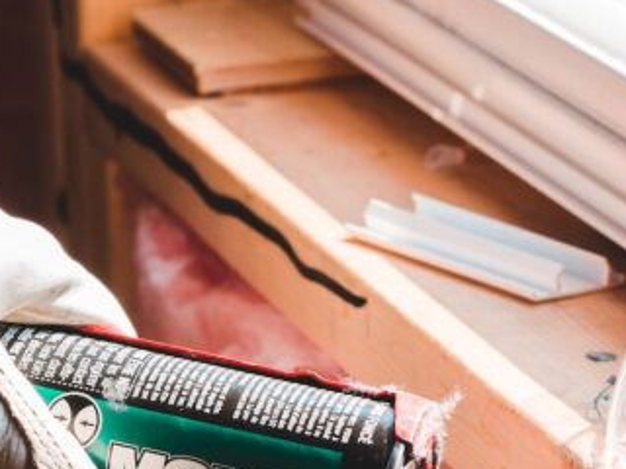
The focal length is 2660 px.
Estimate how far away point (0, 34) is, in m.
1.228
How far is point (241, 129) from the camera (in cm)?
98.2
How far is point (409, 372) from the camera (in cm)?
83.5
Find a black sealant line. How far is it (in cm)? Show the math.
Pixel: (198, 178)
Edge pixels: (61, 65), (358, 307)
Span in the image = √((358 - 61)² + (307 - 65)²) = 383 px
Actual span ≈ 14.7 cm
Distance from the camera = focal length × actual span / span in the image = 2660 × 14.7 / 383 = 102.1 cm
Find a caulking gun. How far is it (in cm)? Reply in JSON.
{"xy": [282, 466], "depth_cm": 72.1}
